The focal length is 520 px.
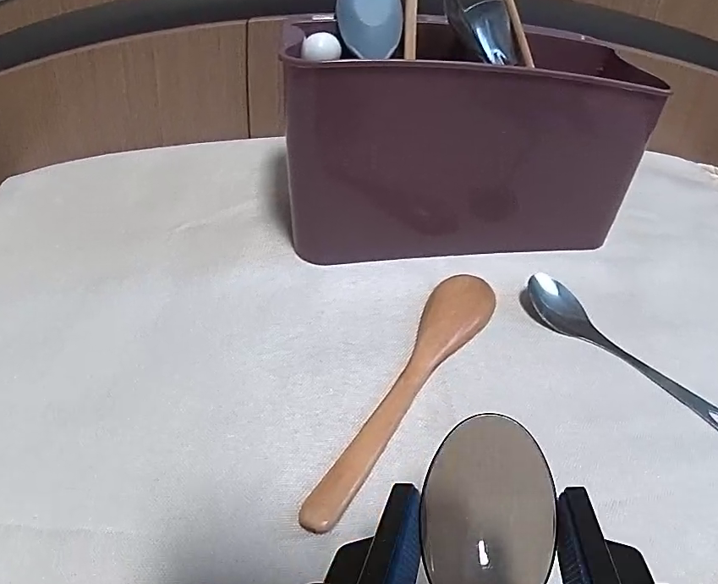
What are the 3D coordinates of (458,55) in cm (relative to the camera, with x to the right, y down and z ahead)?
(4.7, -12.8, 25.7)

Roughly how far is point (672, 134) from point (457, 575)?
428mm

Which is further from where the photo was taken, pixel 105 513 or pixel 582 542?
pixel 105 513

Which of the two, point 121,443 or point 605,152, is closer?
point 121,443

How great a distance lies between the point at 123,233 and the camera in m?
0.28

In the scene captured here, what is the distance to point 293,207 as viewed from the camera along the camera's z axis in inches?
9.71

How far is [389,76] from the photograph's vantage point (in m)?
0.20

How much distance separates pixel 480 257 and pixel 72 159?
317 mm

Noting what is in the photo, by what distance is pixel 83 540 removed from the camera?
15.4cm

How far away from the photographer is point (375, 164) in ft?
0.74

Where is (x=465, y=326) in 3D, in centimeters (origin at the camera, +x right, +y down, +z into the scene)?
(4.6, 1.5, 22.2)

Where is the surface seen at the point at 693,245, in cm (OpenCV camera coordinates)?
(21.2, -3.6, 28.7)

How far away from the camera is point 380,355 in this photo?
21.8cm

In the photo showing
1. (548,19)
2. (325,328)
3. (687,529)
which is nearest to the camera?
(687,529)

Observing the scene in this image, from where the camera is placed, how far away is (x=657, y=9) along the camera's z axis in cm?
30.8

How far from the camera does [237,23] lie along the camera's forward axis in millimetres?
314

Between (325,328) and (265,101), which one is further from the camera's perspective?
(265,101)

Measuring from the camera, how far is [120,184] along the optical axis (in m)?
0.32

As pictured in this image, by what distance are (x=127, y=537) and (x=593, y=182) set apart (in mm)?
262

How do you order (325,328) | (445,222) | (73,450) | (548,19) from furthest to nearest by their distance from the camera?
(548,19) → (445,222) → (325,328) → (73,450)

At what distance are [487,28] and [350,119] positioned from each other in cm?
9.9

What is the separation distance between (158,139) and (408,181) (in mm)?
225

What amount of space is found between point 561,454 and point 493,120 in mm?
144
